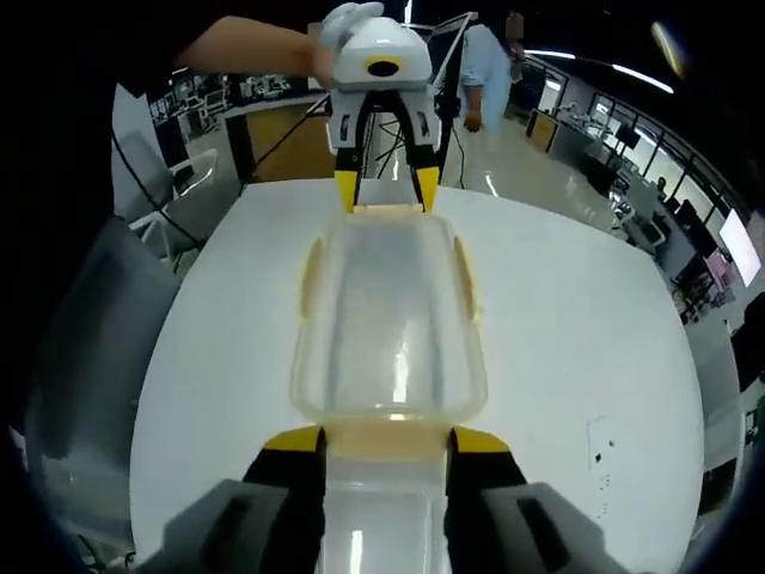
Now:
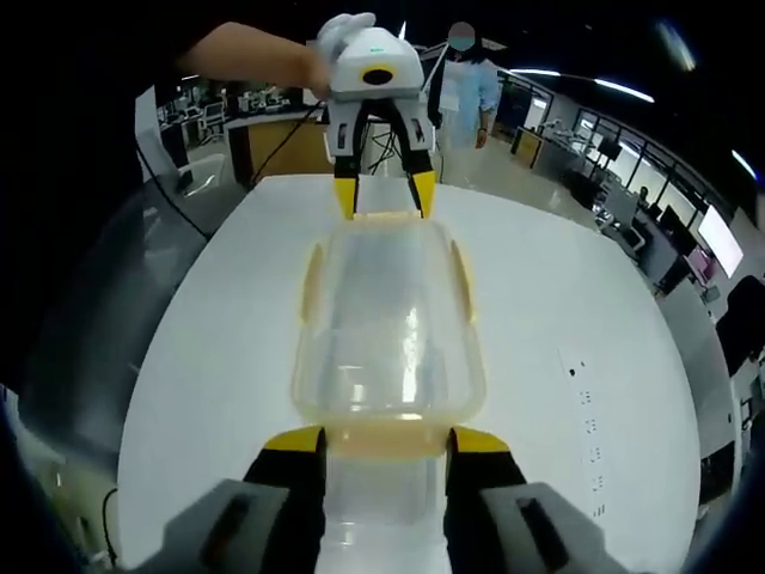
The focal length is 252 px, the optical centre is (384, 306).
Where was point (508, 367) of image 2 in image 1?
[532, 464]
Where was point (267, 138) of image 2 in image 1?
[267, 128]
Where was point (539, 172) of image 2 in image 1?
[555, 157]
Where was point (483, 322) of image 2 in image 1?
[512, 409]
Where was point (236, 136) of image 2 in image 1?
[233, 126]
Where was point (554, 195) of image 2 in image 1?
[569, 180]
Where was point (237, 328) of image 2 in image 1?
[217, 423]
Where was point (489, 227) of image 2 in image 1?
[523, 255]
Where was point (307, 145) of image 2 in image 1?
[310, 132]
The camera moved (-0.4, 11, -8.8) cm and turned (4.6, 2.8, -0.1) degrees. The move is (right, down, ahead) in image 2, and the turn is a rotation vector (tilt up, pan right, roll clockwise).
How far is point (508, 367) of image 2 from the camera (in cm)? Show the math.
Match in image 1: (532, 464)
Lens distortion: too large to triangulate
Depth by eye ≈ 27.6 cm
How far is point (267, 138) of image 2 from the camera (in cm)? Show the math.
Match in image 1: (267, 128)
Lens distortion: too large to triangulate
Depth by eye ≈ 147.1 cm
